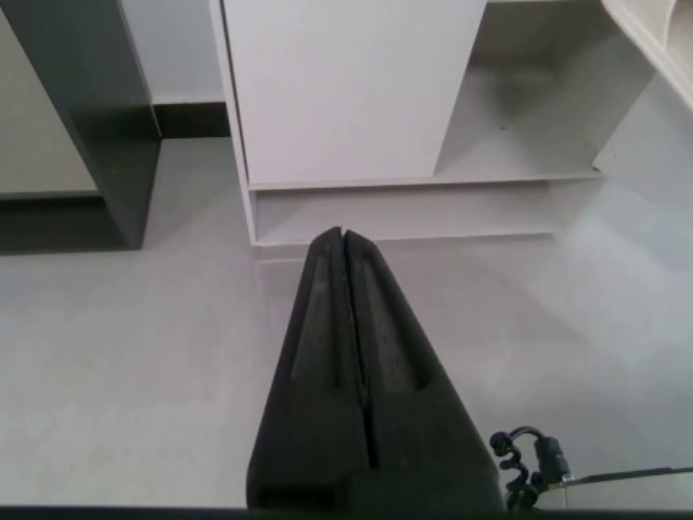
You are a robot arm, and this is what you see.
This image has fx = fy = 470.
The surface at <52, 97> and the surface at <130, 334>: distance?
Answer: My estimate is 11.8 inches.
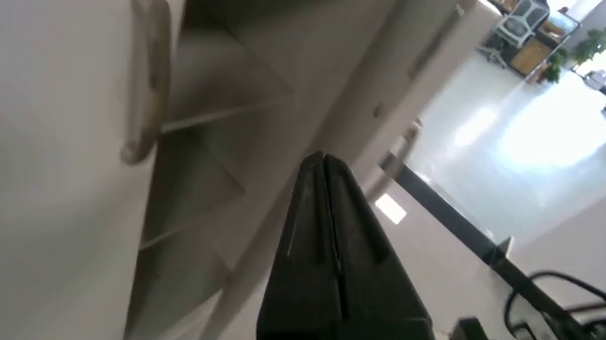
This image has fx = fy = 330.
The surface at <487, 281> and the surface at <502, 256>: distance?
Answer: My estimate is 5.0 inches.
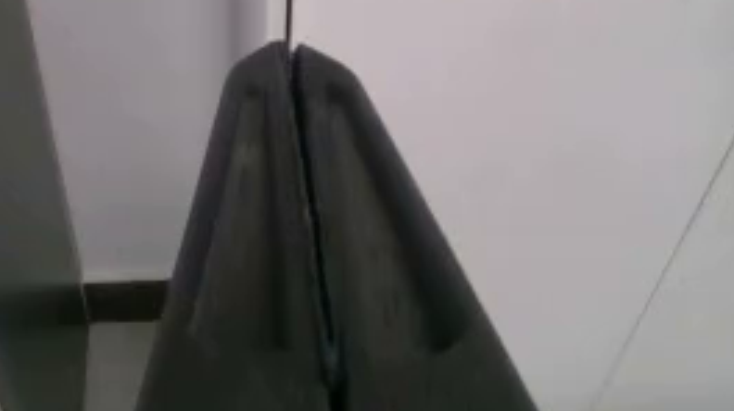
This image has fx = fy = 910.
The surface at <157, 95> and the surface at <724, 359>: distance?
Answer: My estimate is 18.0 inches.
